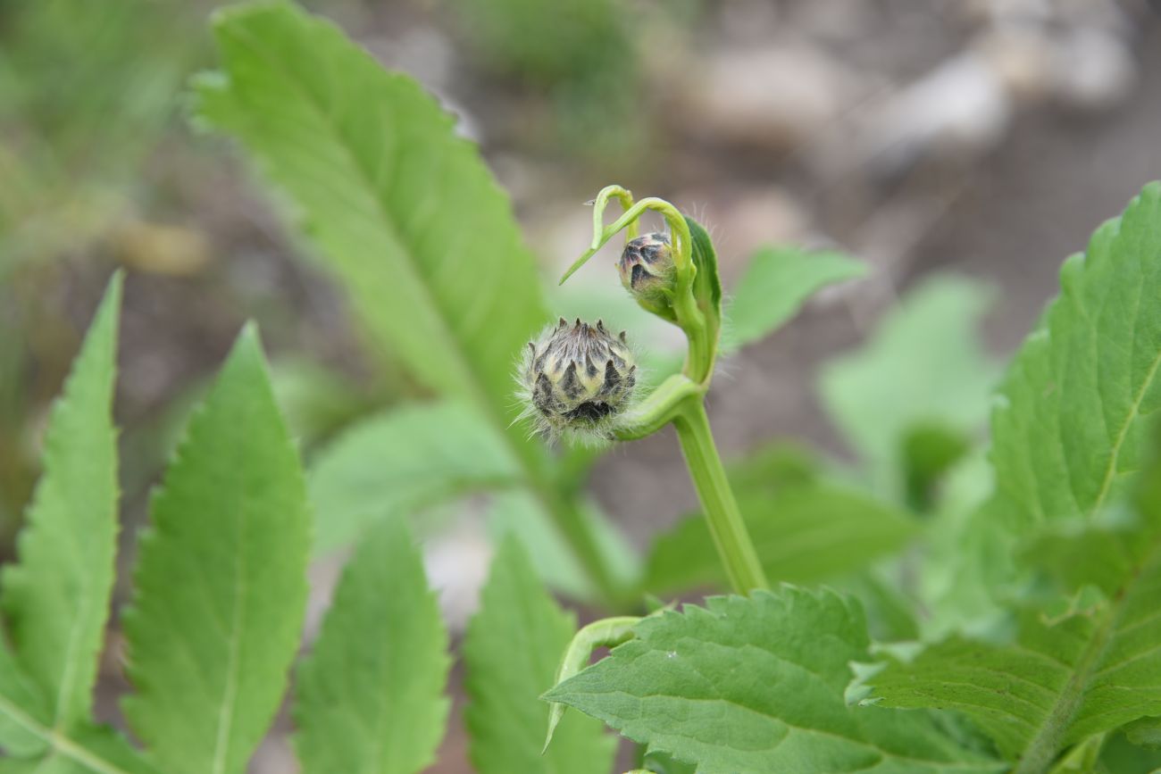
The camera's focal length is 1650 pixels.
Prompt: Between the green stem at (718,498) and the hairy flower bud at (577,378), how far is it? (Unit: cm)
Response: about 2.5 cm

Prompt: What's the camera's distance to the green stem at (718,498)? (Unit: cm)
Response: about 21.4 cm

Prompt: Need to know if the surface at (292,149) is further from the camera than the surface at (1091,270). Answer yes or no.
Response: yes

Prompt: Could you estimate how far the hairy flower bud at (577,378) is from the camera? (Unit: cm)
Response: about 20.7 cm

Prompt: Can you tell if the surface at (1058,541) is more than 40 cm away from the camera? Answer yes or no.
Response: no

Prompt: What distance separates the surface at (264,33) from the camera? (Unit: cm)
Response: about 28.2 cm

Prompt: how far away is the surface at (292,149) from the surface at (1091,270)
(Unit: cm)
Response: about 14.6 cm

